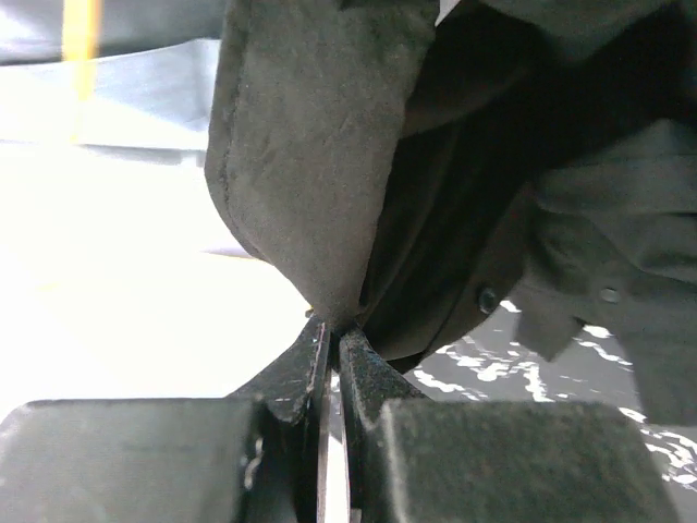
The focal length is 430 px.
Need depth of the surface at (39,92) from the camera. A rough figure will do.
402mm.

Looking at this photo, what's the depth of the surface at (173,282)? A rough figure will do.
683mm.

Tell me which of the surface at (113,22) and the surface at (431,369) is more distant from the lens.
The surface at (431,369).

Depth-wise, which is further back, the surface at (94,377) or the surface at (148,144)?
The surface at (94,377).

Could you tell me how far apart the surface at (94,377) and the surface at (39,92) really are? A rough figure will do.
411mm.

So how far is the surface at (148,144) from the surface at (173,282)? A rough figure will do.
363mm.

